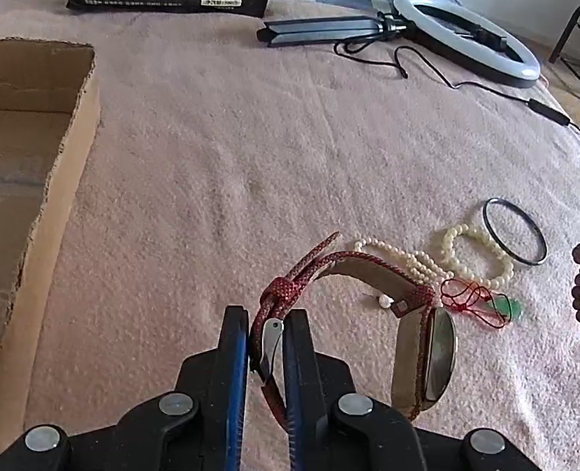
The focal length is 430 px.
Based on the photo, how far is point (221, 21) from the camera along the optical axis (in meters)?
0.43

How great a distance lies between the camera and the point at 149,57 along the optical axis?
1.194ft

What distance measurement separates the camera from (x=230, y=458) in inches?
2.79

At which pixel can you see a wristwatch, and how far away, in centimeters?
(422, 365), 11.5 centimeters

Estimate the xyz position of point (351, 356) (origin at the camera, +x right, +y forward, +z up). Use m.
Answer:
(0.034, 0.233, -0.067)

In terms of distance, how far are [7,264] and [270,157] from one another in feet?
0.65

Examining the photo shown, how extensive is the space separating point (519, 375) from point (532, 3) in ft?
6.98

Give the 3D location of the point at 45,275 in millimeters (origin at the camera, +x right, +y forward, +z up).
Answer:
(-124, 194, -22)

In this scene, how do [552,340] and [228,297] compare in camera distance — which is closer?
[228,297]

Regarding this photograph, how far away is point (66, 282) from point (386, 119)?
30.5cm

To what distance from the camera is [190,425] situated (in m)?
0.08

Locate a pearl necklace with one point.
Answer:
(408, 264)

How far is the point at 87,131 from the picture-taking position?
10.07 inches

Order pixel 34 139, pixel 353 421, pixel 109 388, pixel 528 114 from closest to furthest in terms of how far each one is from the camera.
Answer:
pixel 353 421
pixel 109 388
pixel 34 139
pixel 528 114

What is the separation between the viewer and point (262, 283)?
0.813 ft

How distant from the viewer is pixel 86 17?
0.39 m

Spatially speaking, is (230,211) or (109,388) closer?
(109,388)

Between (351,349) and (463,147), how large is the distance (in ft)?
0.83

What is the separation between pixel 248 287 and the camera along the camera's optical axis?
24.4cm
